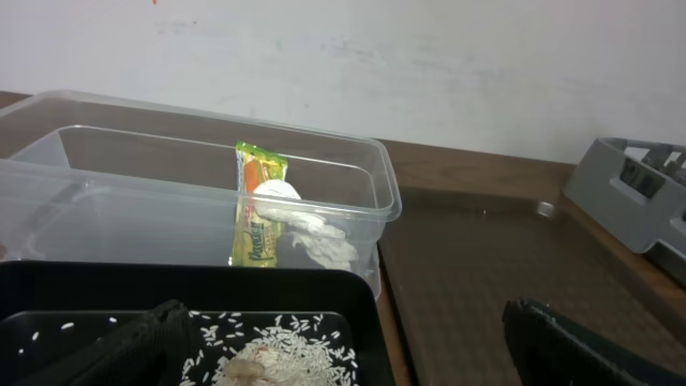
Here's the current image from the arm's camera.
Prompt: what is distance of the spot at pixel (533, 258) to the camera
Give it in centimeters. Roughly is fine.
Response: 40 cm

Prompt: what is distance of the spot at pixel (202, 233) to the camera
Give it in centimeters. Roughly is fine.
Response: 27 cm

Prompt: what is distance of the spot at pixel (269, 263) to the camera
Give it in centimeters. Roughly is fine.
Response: 29 cm

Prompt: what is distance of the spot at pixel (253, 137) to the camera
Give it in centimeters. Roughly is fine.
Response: 35 cm

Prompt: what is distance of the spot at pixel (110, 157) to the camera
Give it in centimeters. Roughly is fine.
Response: 35 cm

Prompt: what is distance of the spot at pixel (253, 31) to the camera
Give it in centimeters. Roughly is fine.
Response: 51 cm

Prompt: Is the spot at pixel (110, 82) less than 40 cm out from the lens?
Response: no

